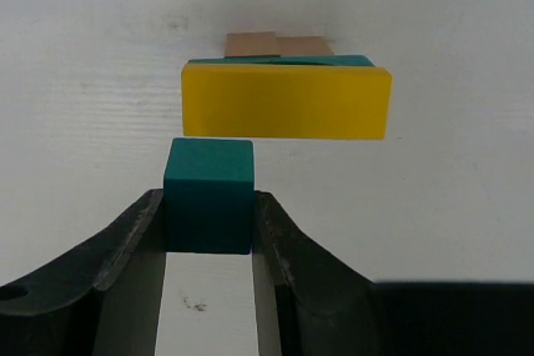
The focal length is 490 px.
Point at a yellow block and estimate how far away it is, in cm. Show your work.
Pixel: (286, 101)
Edge pixels: (183, 98), (389, 104)
Apparent span = sqrt((389 - 183)**2 + (104 - 98)**2) = 206 px
Physical span ~ 7.4 cm
Depth = focal length * physical span / apparent span = 490 * 7.4 / 206 = 17.6 cm
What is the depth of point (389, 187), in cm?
28.6
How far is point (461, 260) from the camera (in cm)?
30.5
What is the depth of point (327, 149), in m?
0.277
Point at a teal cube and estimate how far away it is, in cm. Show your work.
Pixel: (208, 194)
Edge pixels: (206, 253), (211, 139)
Apparent span = sqrt((211 - 206)**2 + (253 - 139)**2) = 114 px
Physical span ~ 3.4 cm
Depth = focal length * physical span / apparent span = 490 * 3.4 / 114 = 14.6 cm
